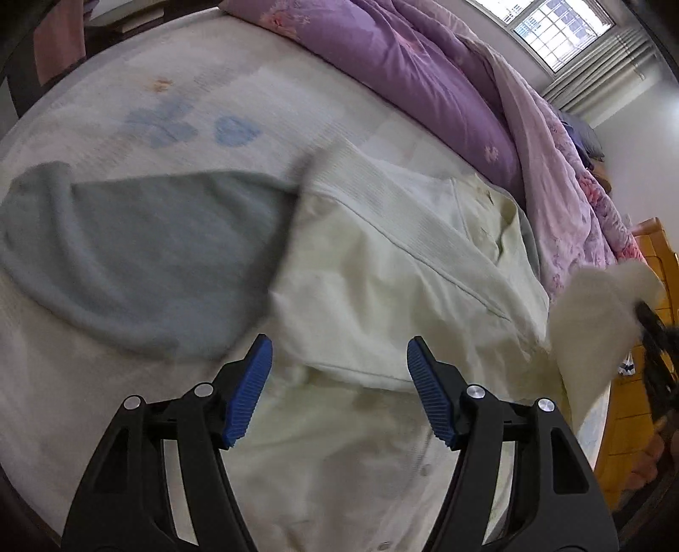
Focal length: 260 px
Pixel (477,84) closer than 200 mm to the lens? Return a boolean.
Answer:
False
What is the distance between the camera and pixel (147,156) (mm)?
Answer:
189 mm.
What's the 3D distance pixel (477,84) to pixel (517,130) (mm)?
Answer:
161 mm.
